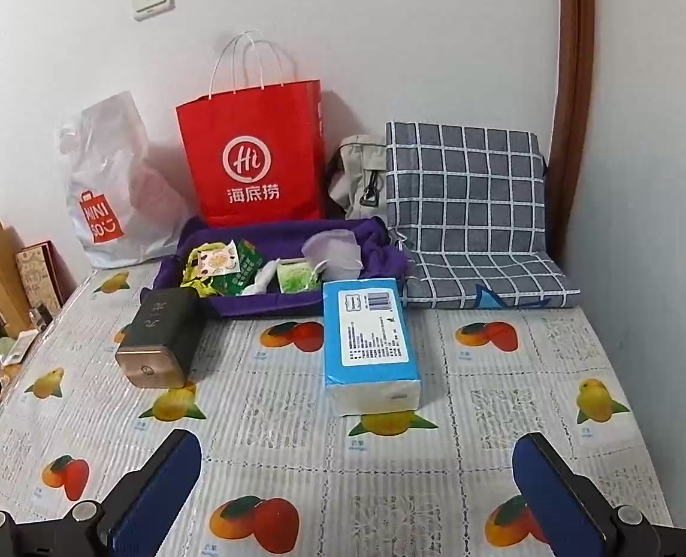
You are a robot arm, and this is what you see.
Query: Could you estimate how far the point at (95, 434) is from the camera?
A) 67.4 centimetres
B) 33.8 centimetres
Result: B
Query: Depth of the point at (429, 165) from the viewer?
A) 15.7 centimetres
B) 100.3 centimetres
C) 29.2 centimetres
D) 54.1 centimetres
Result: D
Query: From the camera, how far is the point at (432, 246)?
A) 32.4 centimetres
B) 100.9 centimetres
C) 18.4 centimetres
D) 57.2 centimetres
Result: D
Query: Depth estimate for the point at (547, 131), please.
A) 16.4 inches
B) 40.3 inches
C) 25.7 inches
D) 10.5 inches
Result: C
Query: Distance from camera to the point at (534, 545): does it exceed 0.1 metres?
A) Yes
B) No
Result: A
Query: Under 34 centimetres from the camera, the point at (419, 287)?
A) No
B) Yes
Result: A
